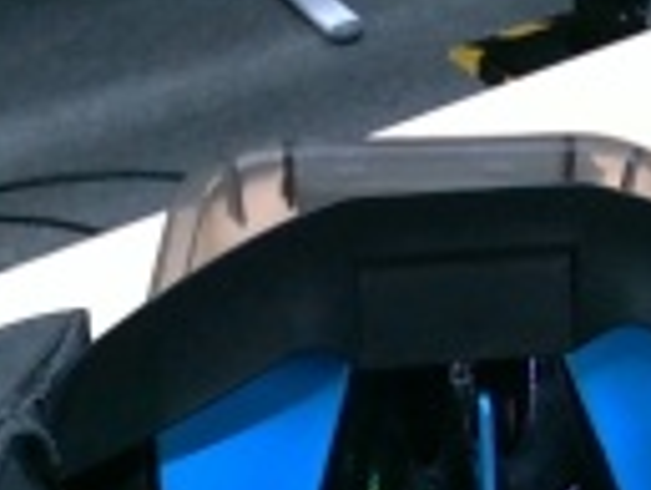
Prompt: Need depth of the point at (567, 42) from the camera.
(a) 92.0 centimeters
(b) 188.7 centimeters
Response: (b) 188.7 centimeters

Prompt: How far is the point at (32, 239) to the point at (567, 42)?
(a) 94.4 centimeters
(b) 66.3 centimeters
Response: (a) 94.4 centimeters

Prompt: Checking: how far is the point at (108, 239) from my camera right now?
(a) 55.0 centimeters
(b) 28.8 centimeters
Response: (a) 55.0 centimeters

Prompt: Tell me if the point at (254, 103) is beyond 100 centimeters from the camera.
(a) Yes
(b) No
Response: (a) Yes

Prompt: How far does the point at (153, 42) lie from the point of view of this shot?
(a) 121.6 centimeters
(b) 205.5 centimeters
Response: (b) 205.5 centimeters

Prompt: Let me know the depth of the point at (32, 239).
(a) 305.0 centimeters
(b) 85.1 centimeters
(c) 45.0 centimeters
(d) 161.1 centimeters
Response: (d) 161.1 centimeters

